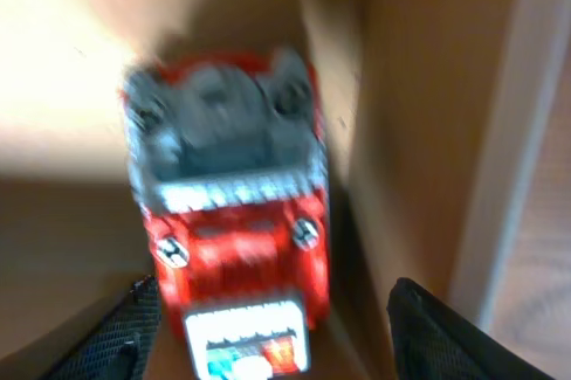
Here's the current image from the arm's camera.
is the red toy truck seen at 233,240 on the gripper's right side
A: No
B: Yes
A: No
From the wrist camera's point of view, how high or low is the red toy truck seen at 233,240 relative to the gripper's aim?
Up by 0.5 centimeters.
